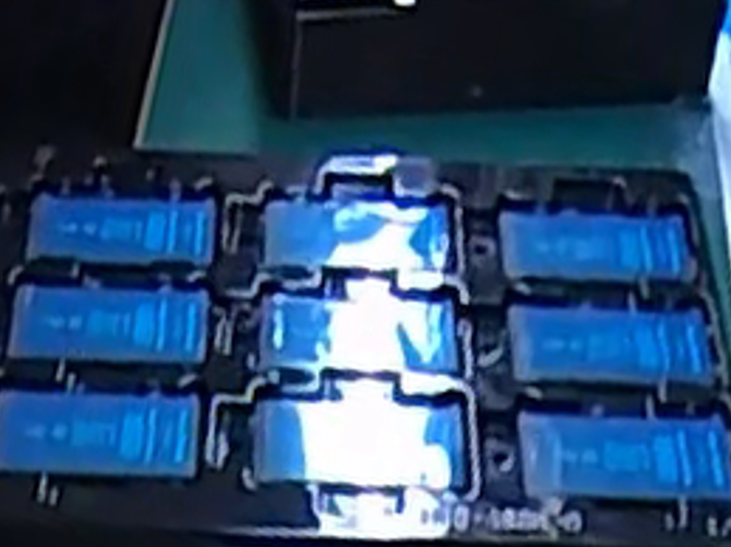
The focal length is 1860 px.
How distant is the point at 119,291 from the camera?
81.2 cm

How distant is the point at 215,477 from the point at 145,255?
12.8cm

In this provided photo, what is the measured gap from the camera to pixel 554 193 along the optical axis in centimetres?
86.3

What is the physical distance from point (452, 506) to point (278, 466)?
0.258 feet

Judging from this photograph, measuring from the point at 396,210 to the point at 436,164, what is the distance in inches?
1.28

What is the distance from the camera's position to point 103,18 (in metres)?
0.998

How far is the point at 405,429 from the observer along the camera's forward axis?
30.45 inches

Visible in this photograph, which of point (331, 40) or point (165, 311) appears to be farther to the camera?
point (331, 40)

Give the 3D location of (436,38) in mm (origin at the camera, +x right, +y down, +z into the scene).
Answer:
(36, -120, 947)

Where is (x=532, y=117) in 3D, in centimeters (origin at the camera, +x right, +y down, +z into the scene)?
(8.5, -8.1, 95.7)

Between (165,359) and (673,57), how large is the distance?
1.060 ft

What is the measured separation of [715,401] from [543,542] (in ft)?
0.348

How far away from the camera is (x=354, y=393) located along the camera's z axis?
2.566 ft

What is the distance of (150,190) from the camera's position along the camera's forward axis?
87.1 cm

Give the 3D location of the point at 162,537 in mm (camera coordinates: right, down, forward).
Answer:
(-80, 104, 731)

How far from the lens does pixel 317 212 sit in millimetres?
860

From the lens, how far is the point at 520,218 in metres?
0.861

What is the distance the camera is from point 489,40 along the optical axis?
37.30 inches

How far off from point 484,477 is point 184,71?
34.3 centimetres
